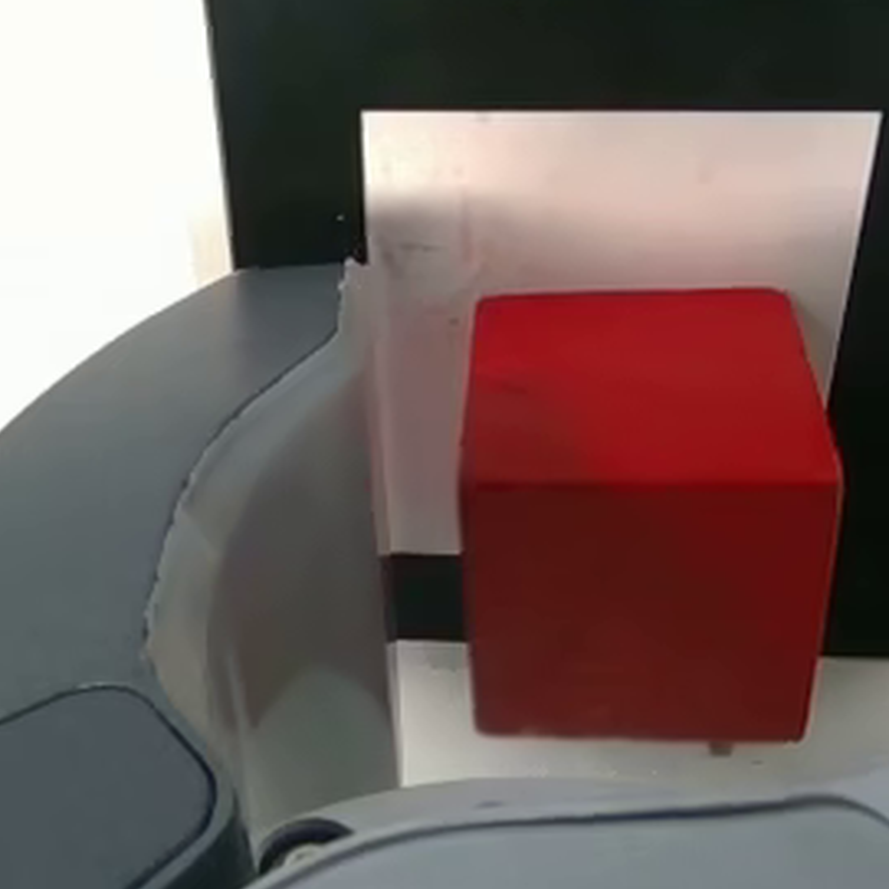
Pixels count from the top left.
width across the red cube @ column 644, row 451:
1.5 inches
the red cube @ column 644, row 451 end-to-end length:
2.1 inches
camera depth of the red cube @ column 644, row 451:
5.3 inches
